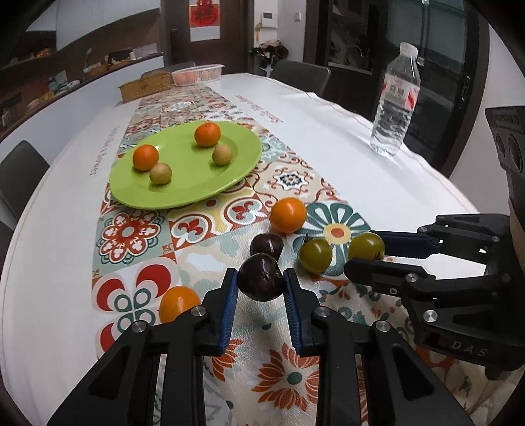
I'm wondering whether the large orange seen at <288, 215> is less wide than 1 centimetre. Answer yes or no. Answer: No.
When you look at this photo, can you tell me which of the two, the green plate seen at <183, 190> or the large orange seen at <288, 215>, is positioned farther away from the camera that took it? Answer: The green plate.
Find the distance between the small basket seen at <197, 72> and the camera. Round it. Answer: About 68 centimetres.
